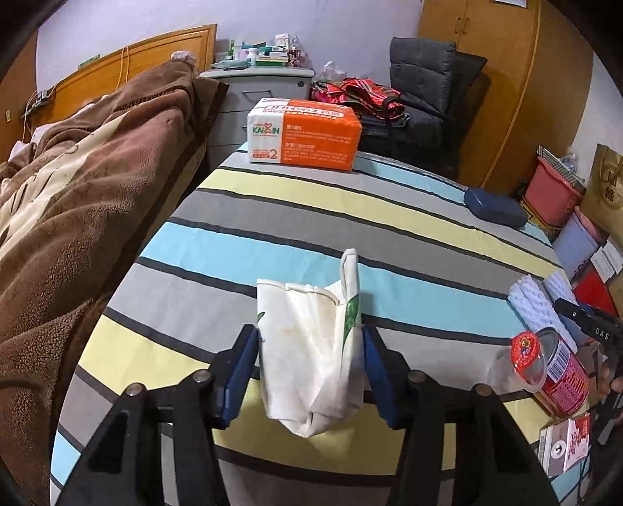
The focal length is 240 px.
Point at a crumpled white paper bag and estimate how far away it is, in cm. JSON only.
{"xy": [308, 358], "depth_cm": 9.8}
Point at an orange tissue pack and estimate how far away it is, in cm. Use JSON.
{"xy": [304, 136], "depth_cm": 23.5}
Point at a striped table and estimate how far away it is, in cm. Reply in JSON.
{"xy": [312, 218], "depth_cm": 20.8}
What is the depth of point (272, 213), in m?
0.206
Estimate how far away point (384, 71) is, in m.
0.922
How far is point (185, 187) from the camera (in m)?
0.591
